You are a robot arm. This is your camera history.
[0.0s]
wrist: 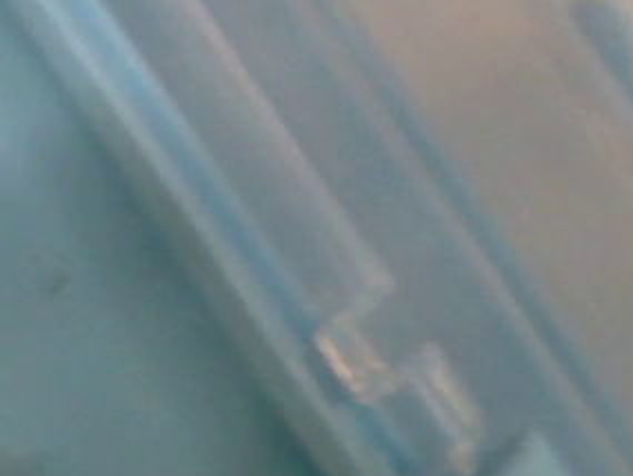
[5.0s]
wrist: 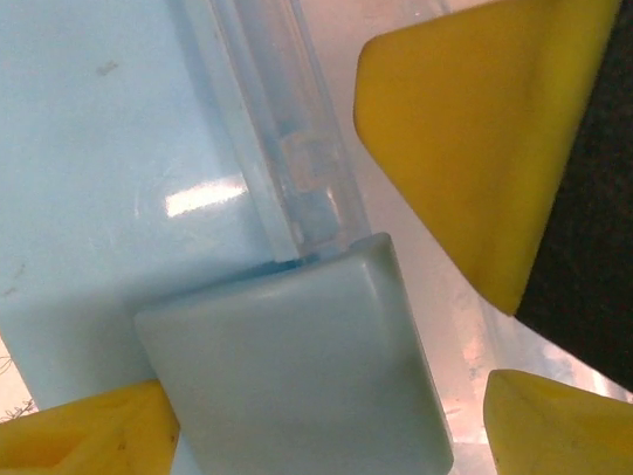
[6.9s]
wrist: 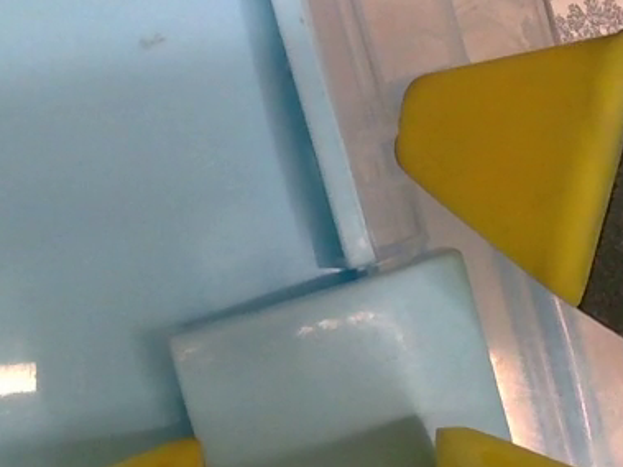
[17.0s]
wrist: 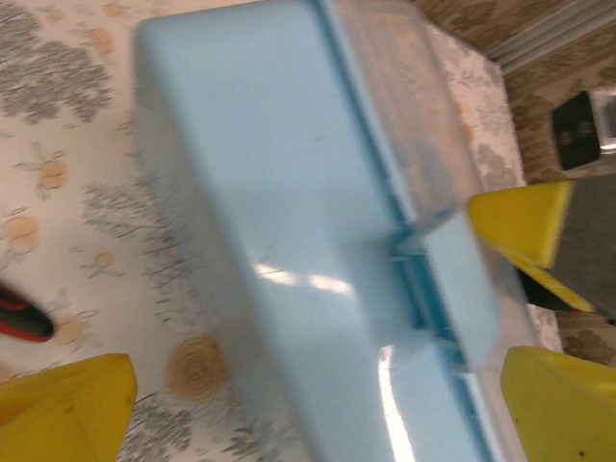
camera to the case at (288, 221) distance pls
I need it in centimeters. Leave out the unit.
12.8
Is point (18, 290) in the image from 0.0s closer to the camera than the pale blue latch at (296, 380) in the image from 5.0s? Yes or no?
No
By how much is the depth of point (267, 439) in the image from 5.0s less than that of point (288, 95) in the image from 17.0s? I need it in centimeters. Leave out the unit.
5.0
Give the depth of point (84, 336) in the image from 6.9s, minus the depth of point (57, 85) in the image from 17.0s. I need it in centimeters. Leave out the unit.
-12.7
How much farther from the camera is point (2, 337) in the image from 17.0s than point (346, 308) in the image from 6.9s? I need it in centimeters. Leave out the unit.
9.2
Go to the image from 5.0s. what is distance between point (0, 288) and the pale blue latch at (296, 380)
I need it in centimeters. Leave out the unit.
6.3
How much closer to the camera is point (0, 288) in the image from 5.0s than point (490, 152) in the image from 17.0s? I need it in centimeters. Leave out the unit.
48.8
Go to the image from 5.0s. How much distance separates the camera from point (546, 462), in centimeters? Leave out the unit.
6.9
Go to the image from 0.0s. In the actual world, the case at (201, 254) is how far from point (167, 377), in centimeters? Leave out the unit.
1.7
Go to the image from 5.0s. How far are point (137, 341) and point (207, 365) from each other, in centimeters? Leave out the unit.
2.0
